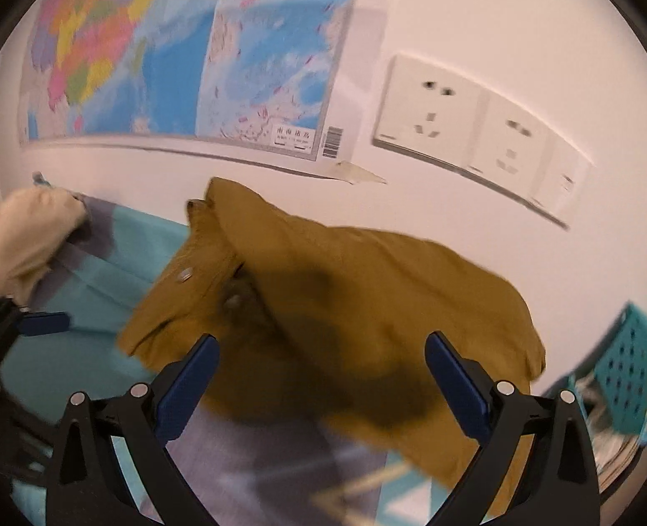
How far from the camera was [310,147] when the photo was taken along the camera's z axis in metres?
0.21

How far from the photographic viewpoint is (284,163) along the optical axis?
8.79 inches

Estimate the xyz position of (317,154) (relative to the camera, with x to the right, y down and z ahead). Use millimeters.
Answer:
(-5, -98, 216)

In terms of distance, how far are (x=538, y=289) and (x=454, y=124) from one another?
222 millimetres

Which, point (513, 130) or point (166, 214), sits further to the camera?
point (166, 214)

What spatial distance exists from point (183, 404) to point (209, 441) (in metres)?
0.11

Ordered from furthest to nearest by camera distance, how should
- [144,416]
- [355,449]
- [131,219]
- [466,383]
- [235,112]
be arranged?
[131,219] → [235,112] → [355,449] → [466,383] → [144,416]

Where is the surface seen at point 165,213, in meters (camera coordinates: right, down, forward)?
(-0.186, -0.059, 0.256)

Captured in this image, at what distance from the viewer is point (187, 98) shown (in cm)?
20.2

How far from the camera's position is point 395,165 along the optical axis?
8.31 inches

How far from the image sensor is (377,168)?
215 mm

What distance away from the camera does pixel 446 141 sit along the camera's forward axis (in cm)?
19.4

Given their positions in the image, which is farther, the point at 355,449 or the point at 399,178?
the point at 399,178

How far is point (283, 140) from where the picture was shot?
0.21 metres

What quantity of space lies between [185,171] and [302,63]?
165 millimetres

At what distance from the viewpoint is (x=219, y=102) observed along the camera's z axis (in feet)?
0.67

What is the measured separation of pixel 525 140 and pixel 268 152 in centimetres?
25.9

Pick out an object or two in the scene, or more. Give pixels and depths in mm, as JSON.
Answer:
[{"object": "barcode", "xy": [333, 142], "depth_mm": 210}, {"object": "small white legend box", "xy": [294, 137], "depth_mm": 212}, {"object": "wall map", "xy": [187, 65], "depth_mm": 185}]
